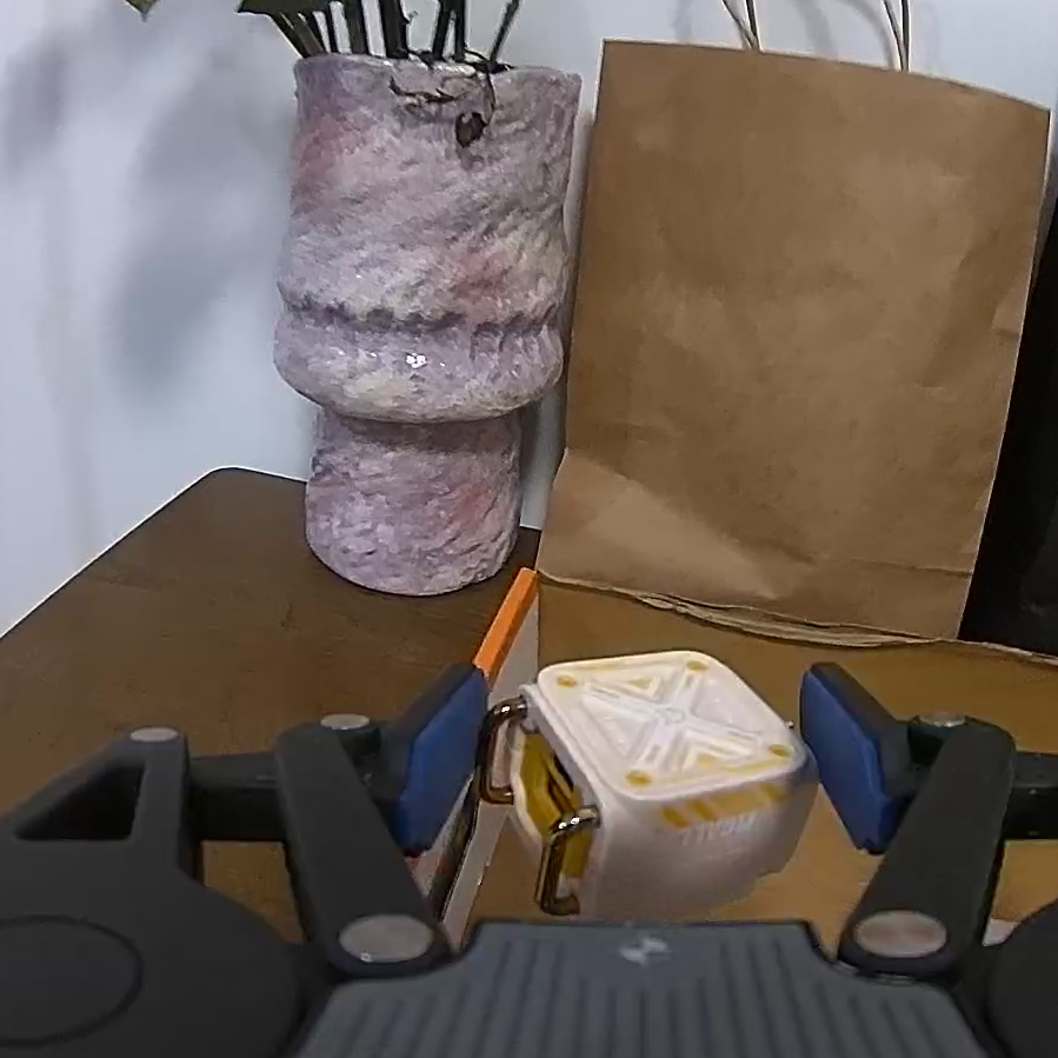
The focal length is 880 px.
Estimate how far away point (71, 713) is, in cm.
28.4
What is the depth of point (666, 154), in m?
0.372
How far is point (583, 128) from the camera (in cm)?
39.9
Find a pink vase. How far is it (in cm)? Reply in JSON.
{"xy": [426, 240], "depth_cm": 32.3}
